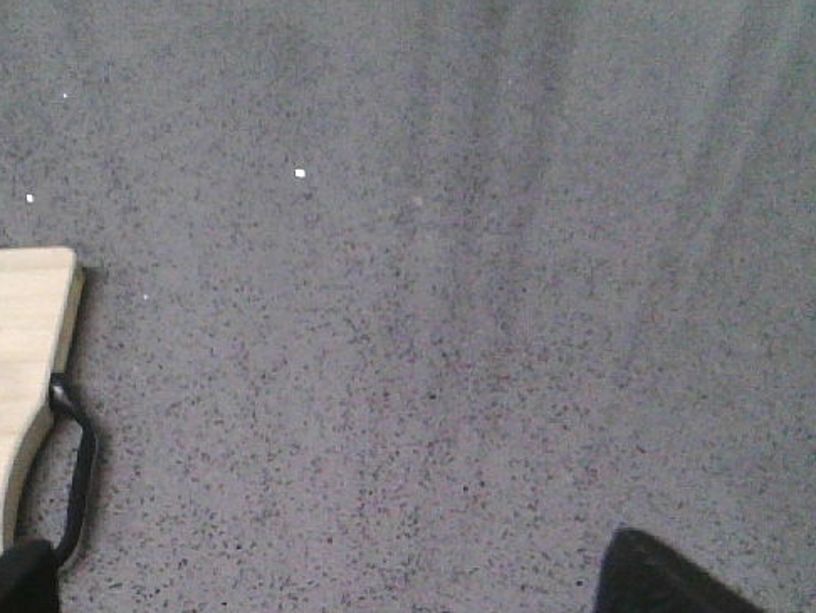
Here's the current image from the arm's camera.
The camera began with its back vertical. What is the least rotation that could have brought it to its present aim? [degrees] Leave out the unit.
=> 44
